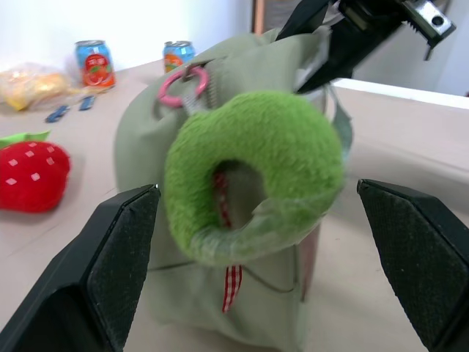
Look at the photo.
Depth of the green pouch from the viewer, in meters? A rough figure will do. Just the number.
0.15
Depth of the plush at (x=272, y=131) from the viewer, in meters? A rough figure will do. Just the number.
0.09
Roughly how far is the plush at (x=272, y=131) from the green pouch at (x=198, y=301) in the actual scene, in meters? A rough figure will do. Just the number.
0.10
